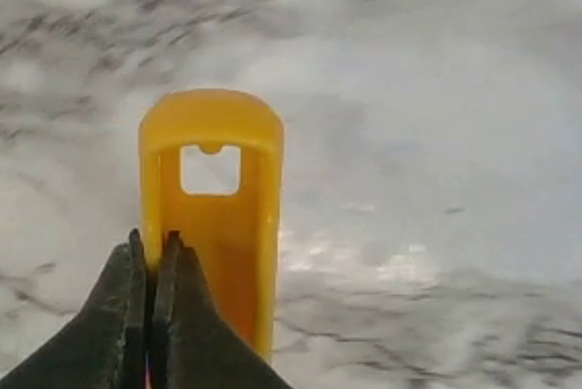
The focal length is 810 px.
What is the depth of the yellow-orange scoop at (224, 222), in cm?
14.8
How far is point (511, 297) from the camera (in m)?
0.212
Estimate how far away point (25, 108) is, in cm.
19.8
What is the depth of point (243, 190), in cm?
14.5
